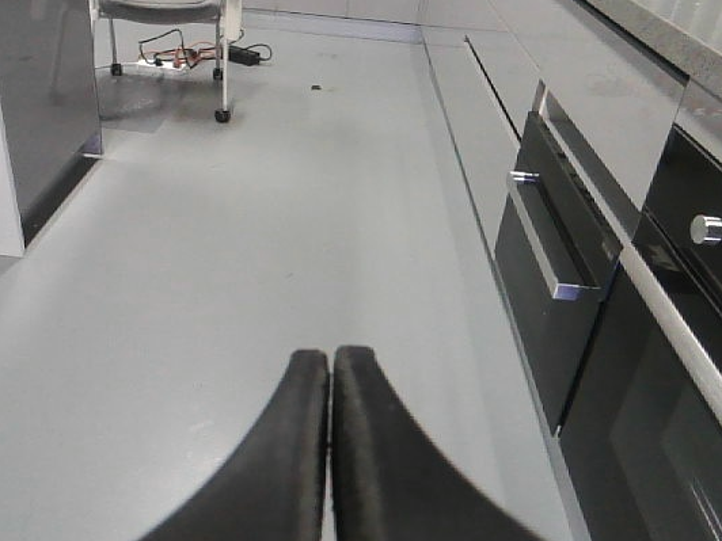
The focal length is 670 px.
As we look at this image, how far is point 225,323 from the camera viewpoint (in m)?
1.54

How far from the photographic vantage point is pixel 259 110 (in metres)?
2.71

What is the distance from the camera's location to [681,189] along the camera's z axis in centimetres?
80.5

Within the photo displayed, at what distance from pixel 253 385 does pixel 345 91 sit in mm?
1955

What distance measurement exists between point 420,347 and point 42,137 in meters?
1.13

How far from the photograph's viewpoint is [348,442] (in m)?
0.09

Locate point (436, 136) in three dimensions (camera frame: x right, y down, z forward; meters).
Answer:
(0.301, -0.536, 2.660)

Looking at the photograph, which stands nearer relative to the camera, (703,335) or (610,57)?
(703,335)

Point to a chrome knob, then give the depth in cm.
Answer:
[711, 229], 74.1 cm

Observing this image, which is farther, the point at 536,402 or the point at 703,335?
the point at 536,402

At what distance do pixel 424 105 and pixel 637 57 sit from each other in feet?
6.81

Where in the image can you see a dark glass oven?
(671, 387)

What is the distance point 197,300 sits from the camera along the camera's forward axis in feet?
5.25

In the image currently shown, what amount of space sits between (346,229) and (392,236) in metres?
0.14

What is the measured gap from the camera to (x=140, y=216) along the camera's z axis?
1.90m

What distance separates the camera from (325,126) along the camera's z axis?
2632mm

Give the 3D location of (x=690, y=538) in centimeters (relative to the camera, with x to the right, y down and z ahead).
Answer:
(35.7, 29.1, 77.6)

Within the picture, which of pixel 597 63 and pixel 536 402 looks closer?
pixel 597 63

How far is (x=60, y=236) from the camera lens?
176.6 cm
